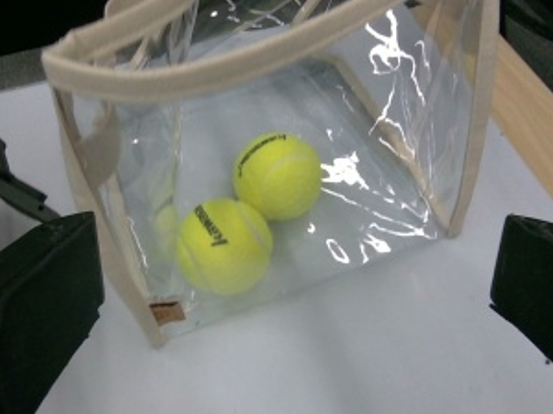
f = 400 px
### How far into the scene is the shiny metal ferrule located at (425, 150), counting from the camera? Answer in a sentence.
I can't answer that: there isn't a shiny metal ferrule in the photo.

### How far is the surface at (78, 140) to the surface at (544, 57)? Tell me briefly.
Looks like 157.2 cm.

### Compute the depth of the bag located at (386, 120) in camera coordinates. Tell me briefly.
Estimated at 37.5 cm.

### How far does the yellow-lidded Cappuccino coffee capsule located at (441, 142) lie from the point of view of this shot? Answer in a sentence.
The camera can't see the yellow-lidded Cappuccino coffee capsule from here.

